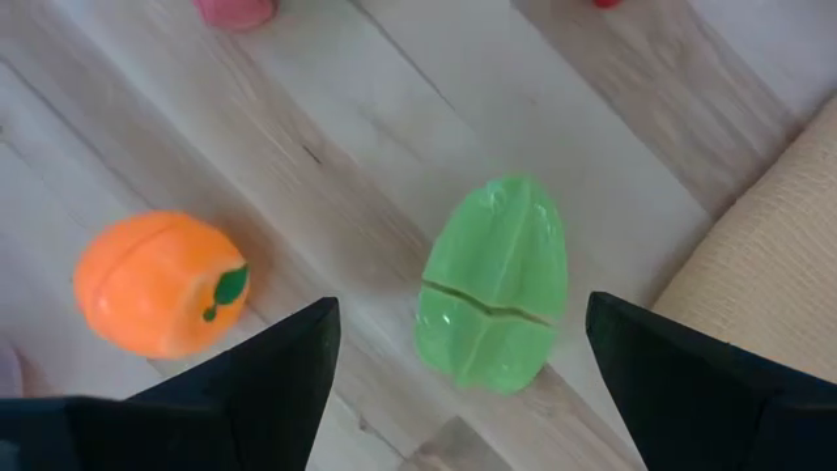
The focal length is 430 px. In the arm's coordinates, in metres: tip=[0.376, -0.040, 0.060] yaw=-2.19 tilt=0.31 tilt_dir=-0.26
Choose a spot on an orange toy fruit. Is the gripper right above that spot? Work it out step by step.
Orange toy fruit: pixel (161, 281)
Where the gripper would land: (464, 291)
Gap right in the picture ≈ -0.099 m
Gap up in the picture ≈ 0.003 m
Picture right, in the arm's axes = (cos(yaw), sin(yaw)) = (cos(-2.19), sin(-2.19)) = (-0.580, -0.814)
Picture up, in the arm's axes = (-sin(yaw), cos(yaw)) = (0.814, -0.580)
Move = gap right × picture right + gap up × picture up = -0.099 × (-0.580, -0.814) + 0.003 × (0.814, -0.580) = (0.060, 0.079) m
New position = tip + move = (0.376, -0.040) + (0.060, 0.079) = (0.436, 0.039) m
Length of the move = √(0.060² + 0.079²) = 0.099 m
Lined up (within 0.02 m)? 0.099 ≥ 0.02, so no
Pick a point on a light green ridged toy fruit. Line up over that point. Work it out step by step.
Light green ridged toy fruit: pixel (492, 298)
Where the gripper would land: (464, 291)
Gap right in the picture ≈ 0.009 m
Gap up in the picture ≈ -0.002 m
Picture right, in the arm's axes = (cos(yaw), sin(yaw)) = (cos(-2.19), sin(-2.19)) = (-0.580, -0.814)
Picture up, in the arm's axes = (-sin(yaw), cos(yaw)) = (0.814, -0.580)
Move = gap right × picture right + gap up × picture up = 0.009 × (-0.580, -0.814) + (-0.002) × (0.814, -0.580) = (-0.007, -0.006) m
New position = tip + move = (0.376, -0.040) + (-0.007, -0.006) = (0.369, -0.046) m
Length of the move = √((-0.007)² + (-0.006)²) = 0.009 m
Lined up before moving (within 0.02 m)? 0.009 < 0.02, so yes
